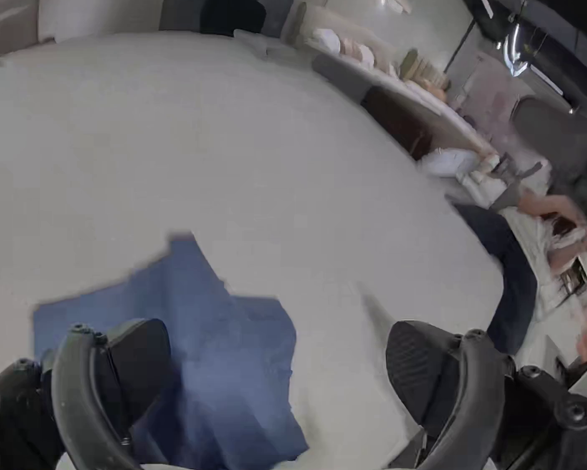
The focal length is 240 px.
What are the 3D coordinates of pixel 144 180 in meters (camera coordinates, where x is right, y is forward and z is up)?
(-0.193, 0.262, 0.067)

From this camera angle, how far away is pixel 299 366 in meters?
0.209

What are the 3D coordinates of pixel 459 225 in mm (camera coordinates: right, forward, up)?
(452, 547, 15)

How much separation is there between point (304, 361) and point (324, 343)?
0.031 meters

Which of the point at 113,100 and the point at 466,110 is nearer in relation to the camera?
the point at 113,100

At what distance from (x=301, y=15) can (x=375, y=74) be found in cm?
115.3

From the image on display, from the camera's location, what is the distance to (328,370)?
217 mm

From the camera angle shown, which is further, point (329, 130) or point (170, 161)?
point (329, 130)

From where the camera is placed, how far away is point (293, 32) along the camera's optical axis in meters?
2.148

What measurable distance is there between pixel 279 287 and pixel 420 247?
0.293 meters

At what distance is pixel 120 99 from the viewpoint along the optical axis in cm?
33.5

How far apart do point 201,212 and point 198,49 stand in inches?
31.18

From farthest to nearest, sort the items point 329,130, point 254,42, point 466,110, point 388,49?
point 466,110 > point 388,49 > point 254,42 > point 329,130

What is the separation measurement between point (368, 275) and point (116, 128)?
0.454 metres

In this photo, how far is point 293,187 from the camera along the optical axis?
0.362m

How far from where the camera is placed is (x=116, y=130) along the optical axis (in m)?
0.289

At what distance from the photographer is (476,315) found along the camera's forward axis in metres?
0.361

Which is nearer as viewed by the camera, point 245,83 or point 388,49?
point 245,83

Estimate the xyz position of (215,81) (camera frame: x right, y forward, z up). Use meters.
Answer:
(-0.202, 0.507, 0.397)

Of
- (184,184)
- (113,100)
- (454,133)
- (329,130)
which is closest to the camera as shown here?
(184,184)

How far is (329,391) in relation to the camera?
0.204 m

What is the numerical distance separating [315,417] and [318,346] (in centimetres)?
7.4

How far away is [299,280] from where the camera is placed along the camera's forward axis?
27.0 cm
